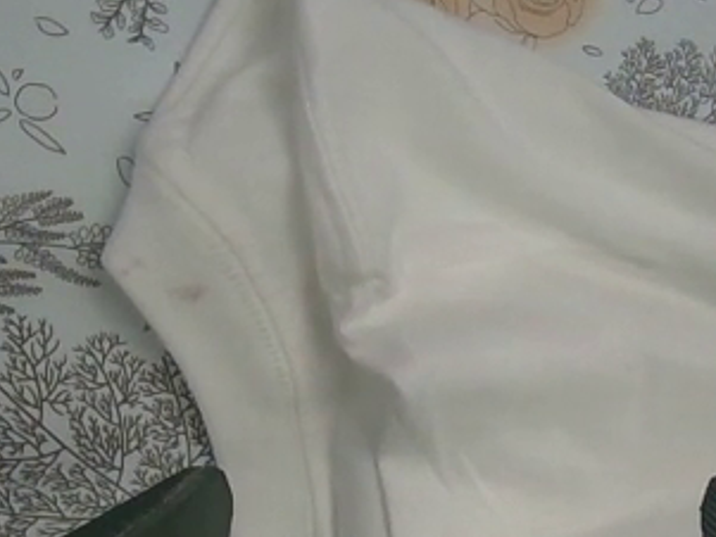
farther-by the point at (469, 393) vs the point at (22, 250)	0.03 metres.
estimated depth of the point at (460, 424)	0.24 metres.
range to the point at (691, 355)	0.26 metres.
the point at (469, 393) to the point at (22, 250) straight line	0.11 metres.
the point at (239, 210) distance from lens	0.23 metres.
